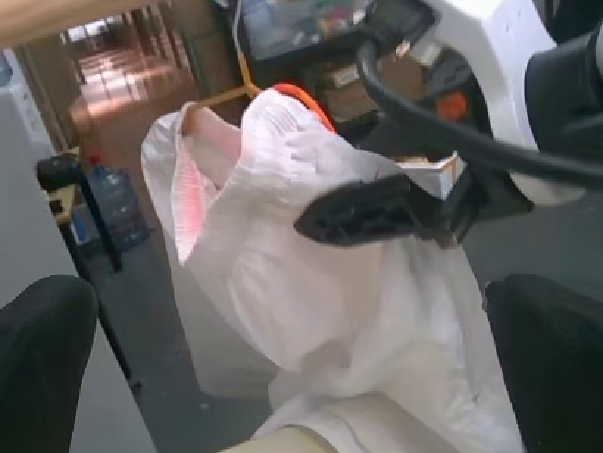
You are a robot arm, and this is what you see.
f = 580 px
Input: Compute the depth of the spot at pixel <386, 430> in camera coordinates.
(A) 36.9 centimetres
(B) 12.6 centimetres
(C) 21.5 centimetres
Output: (A)
Input: Compute the depth of the spot at pixel <244, 290> in camera coordinates.
(A) 52.0 centimetres
(B) 32.2 centimetres
Output: (B)
Input: Compute the depth of the spot at pixel <102, 3> in camera coordinates.
(A) 17.8 centimetres
(B) 11.6 centimetres
(C) 27.2 centimetres
Output: (C)
Input: Compute the depth of the spot at pixel <378, 299> in camera coordinates.
(A) 55.3 centimetres
(B) 31.3 centimetres
Output: (B)
Input: Compute the depth of the spot at pixel <286, 127> in camera coordinates.
(A) 30.6 centimetres
(B) 19.5 centimetres
Output: (A)
